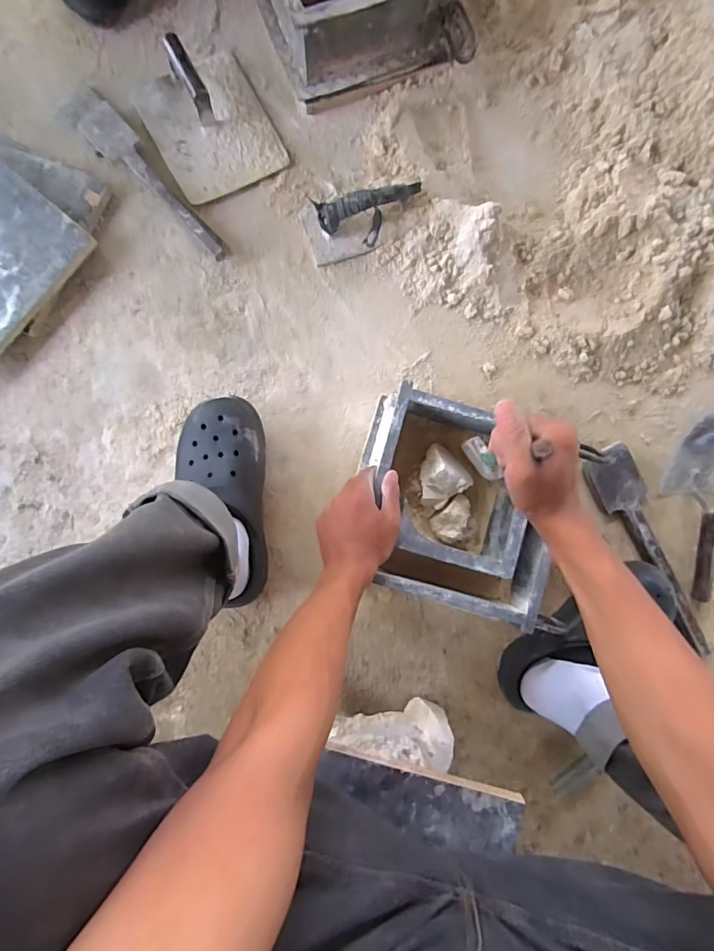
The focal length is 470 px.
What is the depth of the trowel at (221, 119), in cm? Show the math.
Endpoints: (162, 36), (246, 188)
Real size ≈ 25.2 cm
Apparent size = √((246 - 162)² + (188 - 36)²) = 174 px
Depth = focal length × real size / apparent size = 470 × 25.2 / 174 = 68.1 cm
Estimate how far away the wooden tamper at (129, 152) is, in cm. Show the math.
Endpoints: (71, 99), (227, 249)
Real size ≈ 31.1 cm
Apparent size = √((227 - 71)² + (249 - 99)²) = 216 px
Depth = focal length × real size / apparent size = 470 × 31.1 / 216 = 67.7 cm
